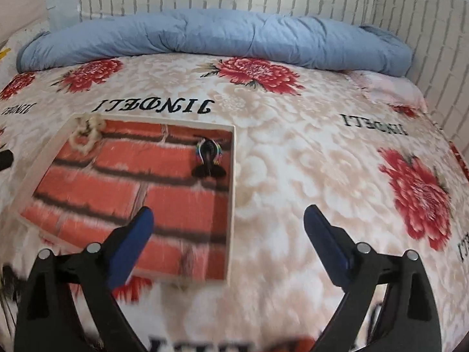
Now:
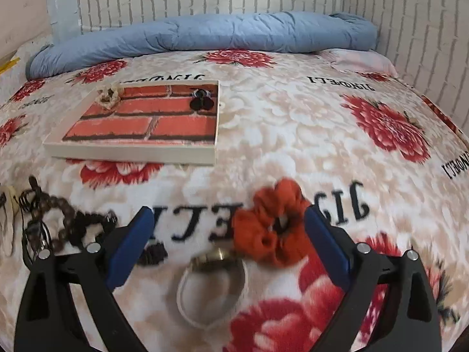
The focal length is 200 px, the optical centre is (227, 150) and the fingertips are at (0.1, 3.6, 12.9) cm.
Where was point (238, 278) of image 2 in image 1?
out of view
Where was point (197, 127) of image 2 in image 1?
[201, 217]
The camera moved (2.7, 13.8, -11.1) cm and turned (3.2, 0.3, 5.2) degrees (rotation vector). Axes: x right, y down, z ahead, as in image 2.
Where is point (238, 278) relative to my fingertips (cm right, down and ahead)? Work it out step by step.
Match in image 1: out of view, so can't triangulate
Depth: about 15.6 cm
Right of the camera: about 1.0 cm
Down from the camera: about 11.9 cm
Offset = (right, down, depth) - fingertips = (1.0, 11.9, 15.6) - (0.1, 3.6, 12.9) = (0.9, 8.3, 2.7) cm
Between the fingers? no
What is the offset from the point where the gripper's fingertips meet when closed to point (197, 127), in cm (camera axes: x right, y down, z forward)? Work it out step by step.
Match in image 1: (201, 217)
Lens distortion: small
With the camera's turn undone = (201, 217) rotated by (-3.2, -0.3, -5.2) degrees = (206, 232)
Parallax in y = 232 - 127 = 105 px
Pixels from centre = 232 - 150 = 82 px
Depth = (focal length * move down - pixels from centre * move ahead) / parallax = (200 * 13.8 - 82 * (-11.1)) / 105 = (2760 - (-910.2)) / 105 = 3670.2 / 105 = 35.0 cm
Right of the camera = (x - centre x) * depth / focal length = (197 - 227) * 35.0 / 200 = -5.2 cm
Down from the camera = (y - centre y) * depth / focal length = (127 - 150) * 35.0 / 200 = -4.0 cm
Offset = (right, down, depth) - fingertips = (-5.2, -4.0, 35.0) - (0.1, 3.6, 12.9) = (-5.3, -7.6, 22.1) cm
Between the fingers? no
